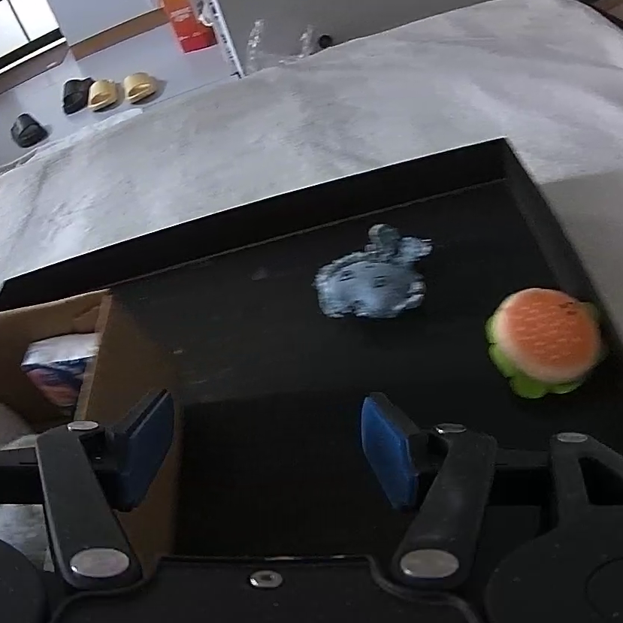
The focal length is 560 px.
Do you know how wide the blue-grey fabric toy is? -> Looks like 6.0 cm.
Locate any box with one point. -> column 131, row 343
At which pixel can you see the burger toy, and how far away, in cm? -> column 543, row 343, 23.4 cm
